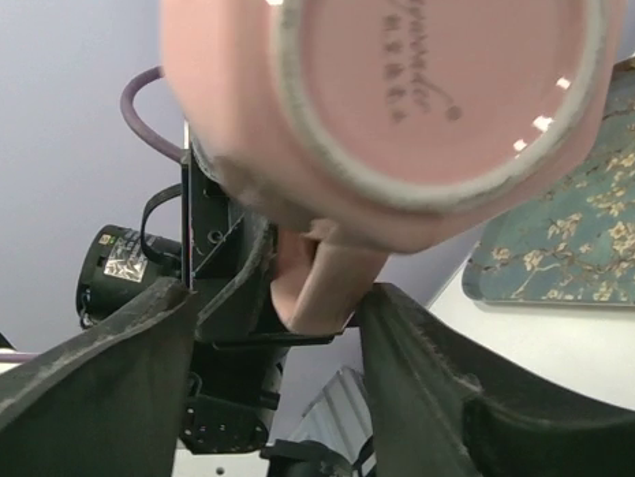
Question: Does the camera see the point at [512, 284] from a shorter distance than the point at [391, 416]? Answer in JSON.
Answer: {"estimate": false}

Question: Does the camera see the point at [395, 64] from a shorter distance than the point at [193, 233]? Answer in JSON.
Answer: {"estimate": true}

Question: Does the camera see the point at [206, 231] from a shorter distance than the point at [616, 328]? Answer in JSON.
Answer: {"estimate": true}

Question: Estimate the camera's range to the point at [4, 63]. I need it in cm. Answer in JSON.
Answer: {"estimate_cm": 59.9}

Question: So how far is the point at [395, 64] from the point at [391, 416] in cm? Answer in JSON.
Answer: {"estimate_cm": 6.2}

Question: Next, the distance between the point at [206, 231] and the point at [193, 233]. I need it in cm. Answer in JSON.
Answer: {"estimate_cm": 0.6}

